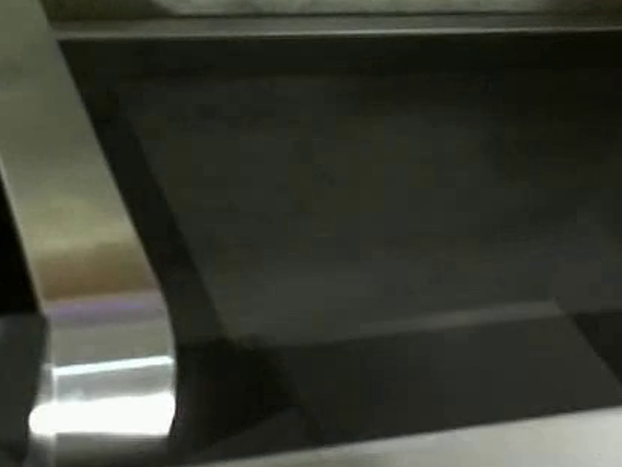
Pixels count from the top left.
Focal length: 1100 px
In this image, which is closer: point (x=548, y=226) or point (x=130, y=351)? point (x=130, y=351)
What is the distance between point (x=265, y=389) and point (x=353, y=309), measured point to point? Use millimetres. 48
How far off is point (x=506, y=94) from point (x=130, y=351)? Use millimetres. 255
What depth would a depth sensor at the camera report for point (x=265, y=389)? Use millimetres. 300
